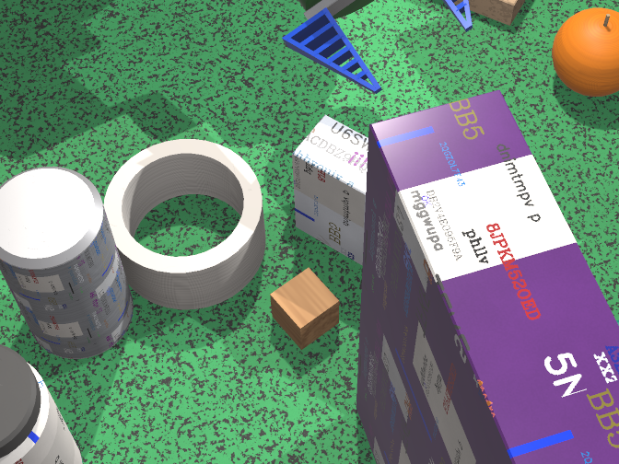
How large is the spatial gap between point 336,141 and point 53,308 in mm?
193

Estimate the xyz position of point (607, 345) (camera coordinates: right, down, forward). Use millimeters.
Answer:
(104, 40, 407)

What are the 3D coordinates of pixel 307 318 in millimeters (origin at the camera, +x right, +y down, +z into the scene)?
(-1, 52, 704)

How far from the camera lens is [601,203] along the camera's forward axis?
2.552 feet

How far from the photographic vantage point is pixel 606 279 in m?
0.75

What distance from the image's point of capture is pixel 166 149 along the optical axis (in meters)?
0.75

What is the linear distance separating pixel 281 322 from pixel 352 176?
0.349 ft

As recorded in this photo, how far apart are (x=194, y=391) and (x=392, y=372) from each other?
0.640 ft

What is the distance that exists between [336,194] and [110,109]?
0.21 meters

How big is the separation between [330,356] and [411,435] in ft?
0.58

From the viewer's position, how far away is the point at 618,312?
2.415ft

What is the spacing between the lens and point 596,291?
0.42 meters

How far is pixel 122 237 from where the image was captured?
2.343 ft

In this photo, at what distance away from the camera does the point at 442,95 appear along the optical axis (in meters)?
0.83

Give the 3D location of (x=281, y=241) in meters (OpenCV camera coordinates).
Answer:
(-0.018, 0.006, 0.767)

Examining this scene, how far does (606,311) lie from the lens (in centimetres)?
41.4

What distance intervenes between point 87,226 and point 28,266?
0.04 meters

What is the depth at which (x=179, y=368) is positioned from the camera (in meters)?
0.72
